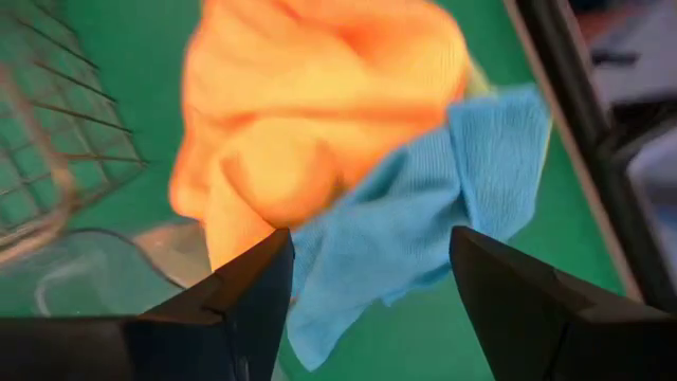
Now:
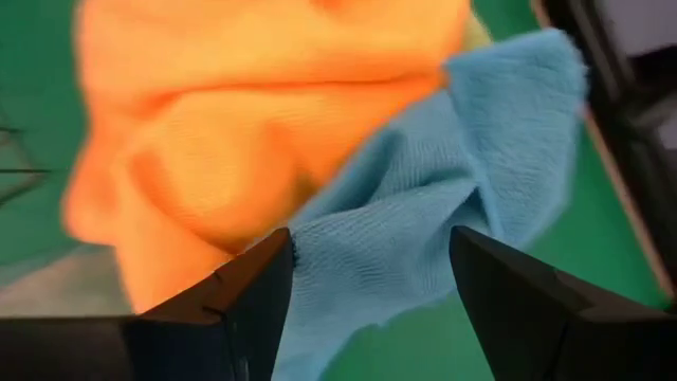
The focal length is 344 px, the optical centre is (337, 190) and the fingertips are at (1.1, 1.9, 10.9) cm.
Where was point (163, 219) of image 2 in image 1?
[242, 205]
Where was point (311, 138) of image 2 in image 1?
[347, 153]
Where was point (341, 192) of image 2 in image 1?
[362, 193]
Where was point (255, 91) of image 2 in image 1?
[309, 118]
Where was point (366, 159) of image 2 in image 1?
[382, 171]
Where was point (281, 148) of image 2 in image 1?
[326, 159]
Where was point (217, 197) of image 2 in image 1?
[280, 191]
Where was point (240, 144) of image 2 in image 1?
[298, 154]
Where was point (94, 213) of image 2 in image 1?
[192, 195]
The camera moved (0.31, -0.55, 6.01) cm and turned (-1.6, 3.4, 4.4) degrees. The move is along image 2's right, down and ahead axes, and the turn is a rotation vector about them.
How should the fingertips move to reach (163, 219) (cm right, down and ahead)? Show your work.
In image 1: (242, 205)
Lens distortion: small
Without the rotation = (242, 205) rotated by (1.6, -3.4, -4.4) degrees = (221, 204)
Disparity in x = 221 - 163 = 58 px
Pixels from centre = 221 - 337 = -116 px
Depth = (focal length * move right - pixels from centre * move ahead) / disparity = (344 * 0.31 - (-116) * 6.01) / 58 = (106.64 - (-697.16)) / 58 = 803.8 / 58 = 13.9 cm
Right of the camera = (x - centre x) * depth / focal length = (163 - 337) * 13.9 / 344 = -7.0 cm
Down from the camera = (y - centre y) * depth / focal length = (219 - 190) * 13.9 / 344 = 1.2 cm
From the fingertips = (right, down, depth) - fingertips = (-7.0, 1.2, 13.9) - (1.1, 1.9, 10.9) = (-8.1, -0.7, 3.0) cm
Between the fingers? no
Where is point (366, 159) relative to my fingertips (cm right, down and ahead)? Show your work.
In image 1: (382, 171)
Lens distortion: small
Without the rotation = (382, 171) rotated by (1.6, -3.4, -4.4) degrees = (360, 159)
Disparity in x = 360 - 366 = -6 px, too small to triangulate
Estimated depth: about 13.0 cm
Right of the camera = (x - centre x) * depth / focal length = (366 - 337) * 13.0 / 344 = 1.1 cm
Down from the camera = (y - centre y) * depth / focal length = (159 - 190) * 13.0 / 344 = -1.2 cm
From the fingertips = (right, down, depth) - fingertips = (1.1, -1.2, 13.0) - (1.1, 1.9, 10.9) = (0.0, -3.1, 2.1) cm
Between the fingers? no
